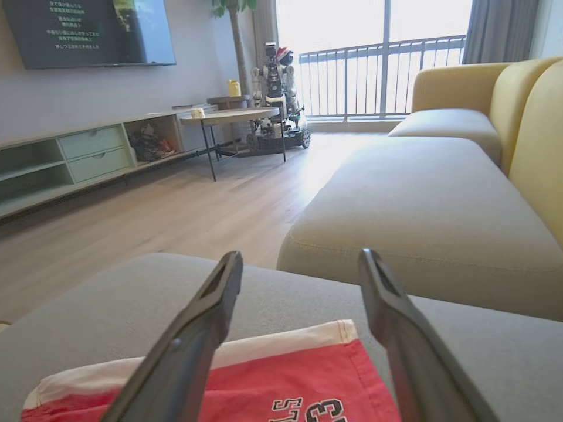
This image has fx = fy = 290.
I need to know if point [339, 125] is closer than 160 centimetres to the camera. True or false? False.
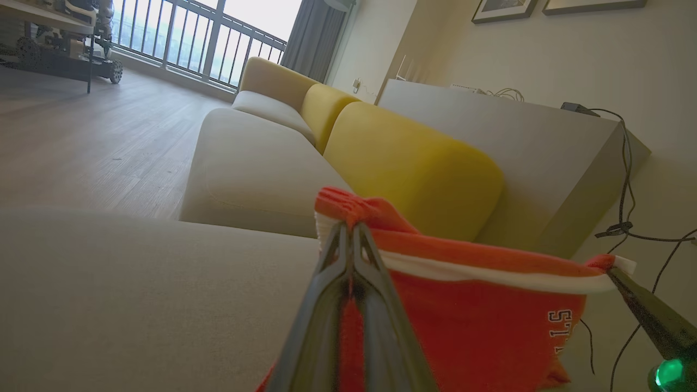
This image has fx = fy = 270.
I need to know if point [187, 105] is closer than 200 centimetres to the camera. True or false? False.
